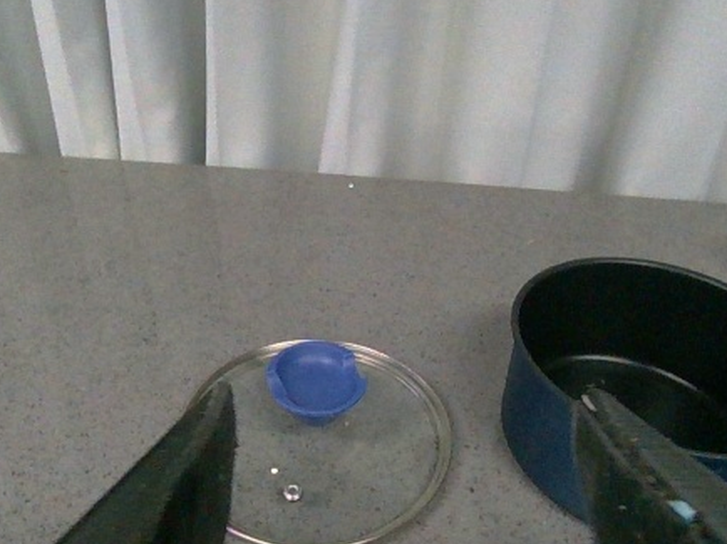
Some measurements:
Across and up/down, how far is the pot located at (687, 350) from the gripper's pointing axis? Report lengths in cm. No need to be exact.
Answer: right 23 / down 20
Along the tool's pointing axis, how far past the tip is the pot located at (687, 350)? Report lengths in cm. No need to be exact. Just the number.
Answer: 28
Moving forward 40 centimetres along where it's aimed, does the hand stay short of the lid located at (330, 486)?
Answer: No
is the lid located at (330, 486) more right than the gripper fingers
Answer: No
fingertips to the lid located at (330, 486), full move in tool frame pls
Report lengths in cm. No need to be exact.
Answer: left 1 / down 23 / forward 19
